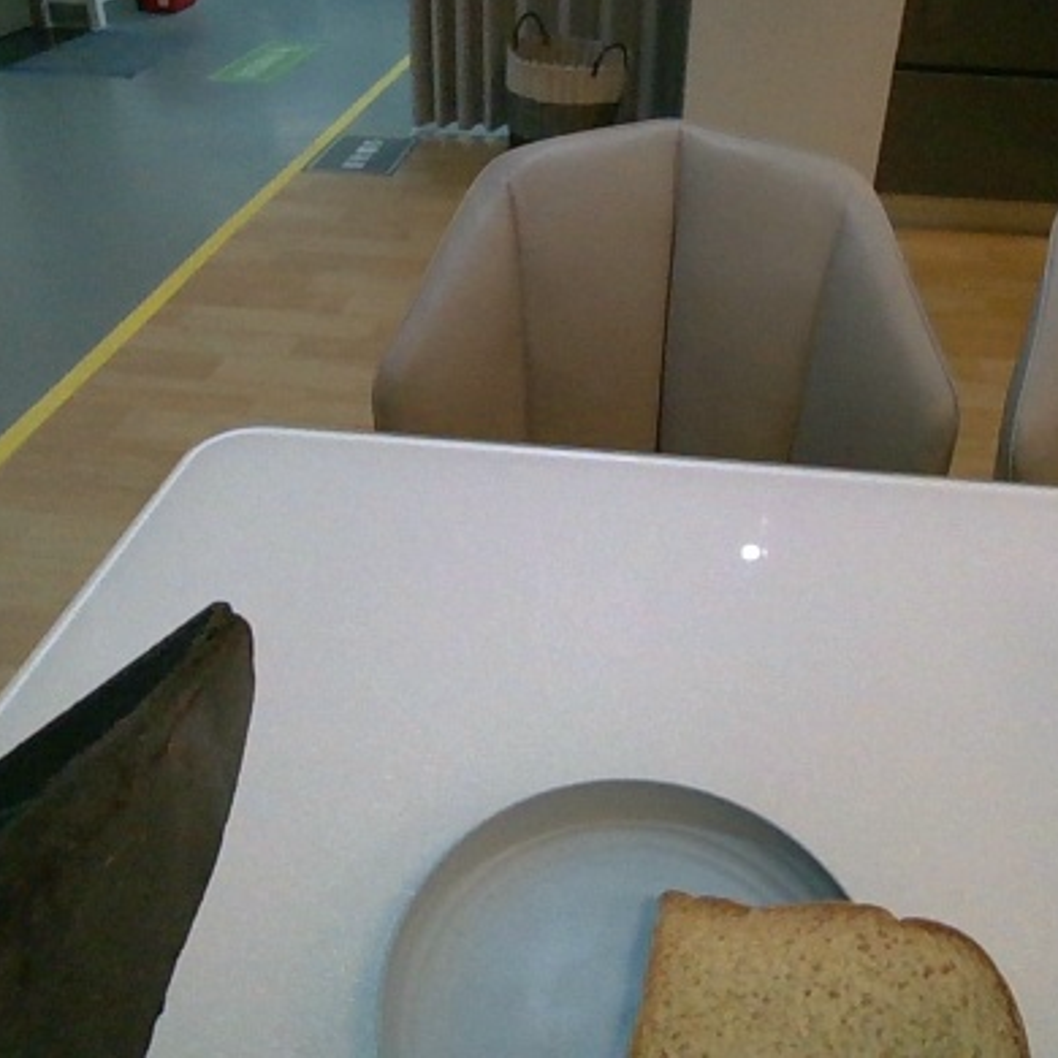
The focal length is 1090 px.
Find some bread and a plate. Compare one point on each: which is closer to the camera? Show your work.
Bread: pixel (796, 977), depth: about 40.5 cm
Plate: pixel (519, 956), depth: about 45.2 cm
Comparison: 40.5 < 45.2
Answer: bread
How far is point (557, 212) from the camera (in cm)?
90.6
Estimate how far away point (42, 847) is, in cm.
6.9
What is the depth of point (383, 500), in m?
0.773
